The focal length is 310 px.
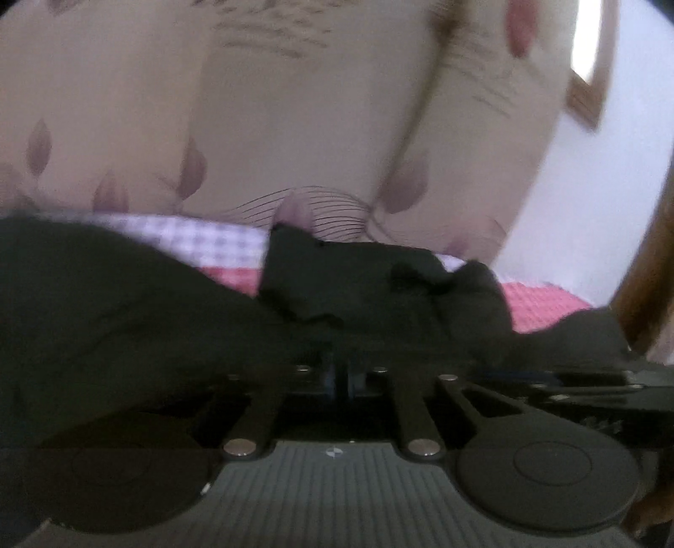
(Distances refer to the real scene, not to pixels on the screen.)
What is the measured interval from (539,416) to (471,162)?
1.214ft

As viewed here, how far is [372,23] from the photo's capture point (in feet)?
0.812

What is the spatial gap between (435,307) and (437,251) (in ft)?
0.669

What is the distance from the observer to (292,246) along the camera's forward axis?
0.253 metres

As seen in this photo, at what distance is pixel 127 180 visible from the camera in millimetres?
318

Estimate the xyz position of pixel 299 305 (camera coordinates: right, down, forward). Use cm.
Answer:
(-2.3, 1.7, 21.3)

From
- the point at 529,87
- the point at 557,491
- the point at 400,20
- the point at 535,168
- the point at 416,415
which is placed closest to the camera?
the point at 557,491

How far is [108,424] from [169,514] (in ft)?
0.115

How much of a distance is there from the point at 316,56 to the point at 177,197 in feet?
0.747

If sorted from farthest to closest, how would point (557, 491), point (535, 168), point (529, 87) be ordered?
point (535, 168)
point (529, 87)
point (557, 491)

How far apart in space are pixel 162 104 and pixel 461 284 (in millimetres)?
377

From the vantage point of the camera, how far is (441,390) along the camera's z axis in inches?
3.42

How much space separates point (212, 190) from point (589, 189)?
2.177ft

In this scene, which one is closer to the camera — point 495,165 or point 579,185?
point 495,165

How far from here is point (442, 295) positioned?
27.3 centimetres

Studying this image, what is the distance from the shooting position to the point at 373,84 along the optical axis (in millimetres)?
299

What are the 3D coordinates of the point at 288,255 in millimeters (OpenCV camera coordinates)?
(-36, -20, 245)

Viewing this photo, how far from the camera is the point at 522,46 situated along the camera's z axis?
249 millimetres

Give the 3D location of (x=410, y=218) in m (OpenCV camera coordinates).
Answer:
(0.101, -0.081, 0.395)

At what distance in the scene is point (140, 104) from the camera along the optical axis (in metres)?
0.269

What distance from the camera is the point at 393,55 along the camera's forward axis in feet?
0.917

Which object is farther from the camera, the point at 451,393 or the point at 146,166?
the point at 146,166

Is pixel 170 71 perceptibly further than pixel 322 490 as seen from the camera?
Yes
